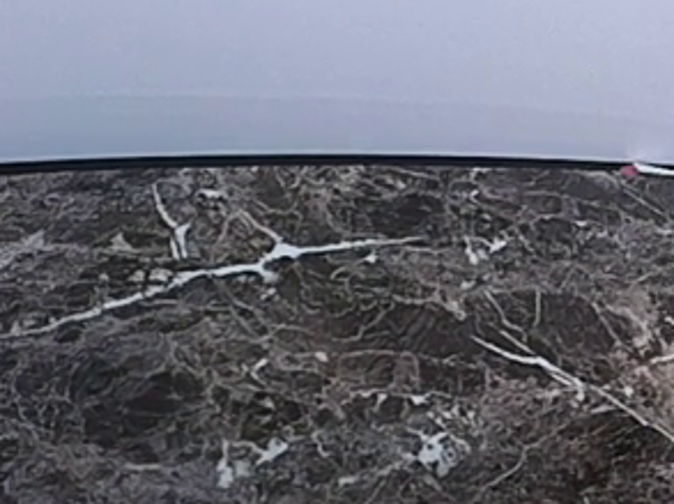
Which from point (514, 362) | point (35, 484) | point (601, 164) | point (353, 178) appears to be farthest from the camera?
point (601, 164)

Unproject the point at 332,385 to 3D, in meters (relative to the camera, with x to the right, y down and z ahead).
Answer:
(-0.002, 0.074, 0.438)

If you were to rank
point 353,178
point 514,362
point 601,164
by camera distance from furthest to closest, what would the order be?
point 601,164 > point 353,178 > point 514,362

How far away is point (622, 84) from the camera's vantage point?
669mm

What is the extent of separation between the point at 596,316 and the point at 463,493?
195 millimetres

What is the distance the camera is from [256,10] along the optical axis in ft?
1.673

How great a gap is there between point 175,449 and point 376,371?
0.424 feet

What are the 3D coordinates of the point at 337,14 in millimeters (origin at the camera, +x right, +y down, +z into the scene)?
(2, -164, 532)

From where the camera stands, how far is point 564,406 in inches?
18.58

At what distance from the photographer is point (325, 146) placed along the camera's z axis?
0.615 metres

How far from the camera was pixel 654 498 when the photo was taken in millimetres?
438

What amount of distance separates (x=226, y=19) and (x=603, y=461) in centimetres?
36.8

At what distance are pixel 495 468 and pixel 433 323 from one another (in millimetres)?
105

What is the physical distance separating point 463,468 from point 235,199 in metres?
0.233

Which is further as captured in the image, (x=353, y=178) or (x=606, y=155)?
(x=606, y=155)

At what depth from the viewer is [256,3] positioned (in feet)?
1.663

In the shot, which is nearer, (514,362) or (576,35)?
(514,362)

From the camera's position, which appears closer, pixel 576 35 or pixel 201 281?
pixel 201 281

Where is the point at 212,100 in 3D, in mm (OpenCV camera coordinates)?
(-87, -108, 551)

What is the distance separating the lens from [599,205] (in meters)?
0.644

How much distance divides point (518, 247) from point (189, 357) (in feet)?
0.877

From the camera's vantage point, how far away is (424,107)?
2.030 feet

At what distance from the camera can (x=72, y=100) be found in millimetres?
511
